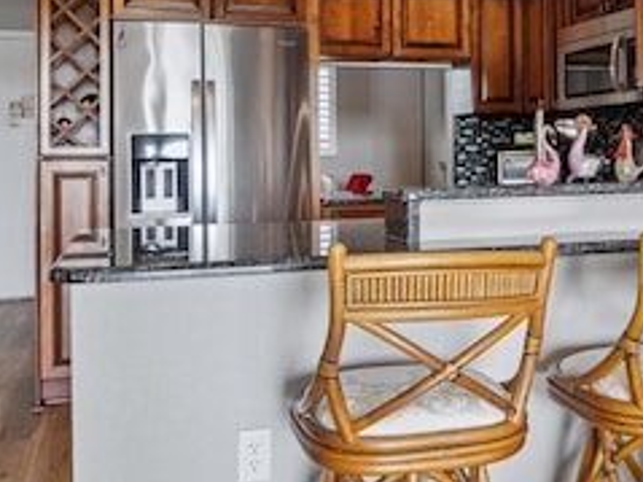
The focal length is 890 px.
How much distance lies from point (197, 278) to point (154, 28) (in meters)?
2.43

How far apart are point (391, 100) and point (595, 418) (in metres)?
3.17

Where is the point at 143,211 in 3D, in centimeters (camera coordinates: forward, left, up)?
(424, 79, 15)

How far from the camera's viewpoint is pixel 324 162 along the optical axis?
4.86 m

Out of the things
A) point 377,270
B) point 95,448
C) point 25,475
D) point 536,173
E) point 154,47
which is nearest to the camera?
point 377,270

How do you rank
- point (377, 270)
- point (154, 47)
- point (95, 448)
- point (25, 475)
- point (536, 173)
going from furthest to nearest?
point (154, 47)
point (25, 475)
point (536, 173)
point (95, 448)
point (377, 270)

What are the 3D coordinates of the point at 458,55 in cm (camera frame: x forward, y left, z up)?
(467, -74, 100)

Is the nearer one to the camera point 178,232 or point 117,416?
point 117,416

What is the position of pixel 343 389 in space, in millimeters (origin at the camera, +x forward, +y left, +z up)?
(1777, -49, -283)

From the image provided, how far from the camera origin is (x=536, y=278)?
5.21 ft

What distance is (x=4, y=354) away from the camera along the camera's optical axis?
5256 mm

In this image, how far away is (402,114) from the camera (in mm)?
4812

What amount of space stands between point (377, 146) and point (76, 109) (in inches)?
60.4

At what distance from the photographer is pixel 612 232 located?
2278 mm

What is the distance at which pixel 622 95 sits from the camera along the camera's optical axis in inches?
147

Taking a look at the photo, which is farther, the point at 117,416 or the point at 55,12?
the point at 55,12

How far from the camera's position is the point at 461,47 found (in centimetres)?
467

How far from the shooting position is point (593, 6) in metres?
4.04

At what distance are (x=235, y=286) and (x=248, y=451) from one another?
14.6 inches

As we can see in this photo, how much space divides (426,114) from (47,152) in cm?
191

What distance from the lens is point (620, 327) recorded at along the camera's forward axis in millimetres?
2289

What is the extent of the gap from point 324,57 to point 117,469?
297cm

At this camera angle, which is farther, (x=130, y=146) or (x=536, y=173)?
(x=130, y=146)
